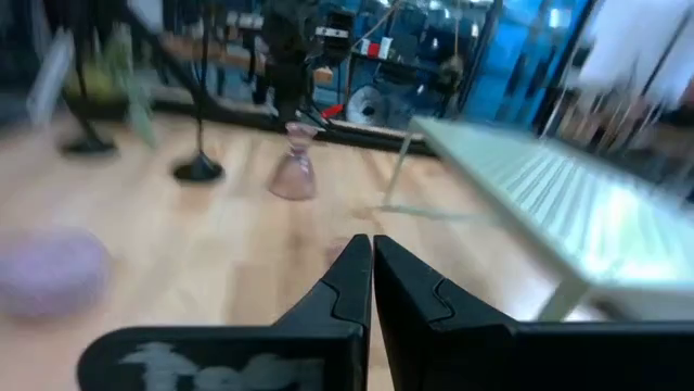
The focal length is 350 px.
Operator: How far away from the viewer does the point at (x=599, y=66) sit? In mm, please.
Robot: approx. 3483 mm
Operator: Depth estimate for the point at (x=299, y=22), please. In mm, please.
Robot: approx. 468 mm
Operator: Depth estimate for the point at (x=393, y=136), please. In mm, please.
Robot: approx. 812 mm
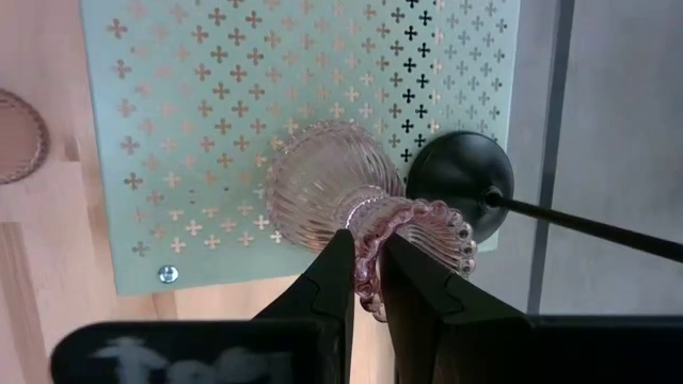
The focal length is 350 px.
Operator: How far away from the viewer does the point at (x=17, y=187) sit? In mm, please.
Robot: approx. 256 mm
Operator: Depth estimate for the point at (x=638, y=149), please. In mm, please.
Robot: approx. 1538 mm
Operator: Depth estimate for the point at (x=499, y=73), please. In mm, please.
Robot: approx. 206 mm
